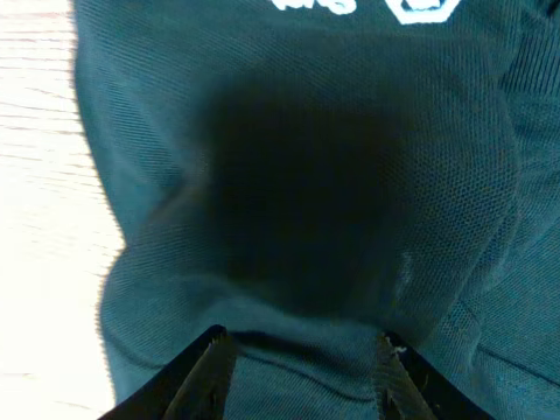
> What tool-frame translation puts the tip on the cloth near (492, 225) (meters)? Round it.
0.04 meters to the right; 0.03 meters up; 0.00 meters forward
